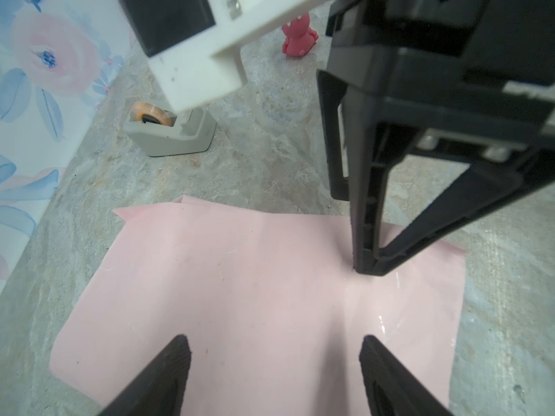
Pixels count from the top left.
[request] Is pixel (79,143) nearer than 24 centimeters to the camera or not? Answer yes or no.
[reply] no
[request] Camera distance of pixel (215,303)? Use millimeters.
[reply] The camera is 153 millimeters from pixel (215,303).
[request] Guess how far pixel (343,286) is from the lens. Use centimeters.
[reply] 13.2 centimeters, roughly.
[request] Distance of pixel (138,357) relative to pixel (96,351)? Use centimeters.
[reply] Around 4.0 centimeters, point to point.
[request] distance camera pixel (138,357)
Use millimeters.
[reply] Estimated at 154 millimeters.
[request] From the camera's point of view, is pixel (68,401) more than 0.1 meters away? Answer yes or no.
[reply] yes
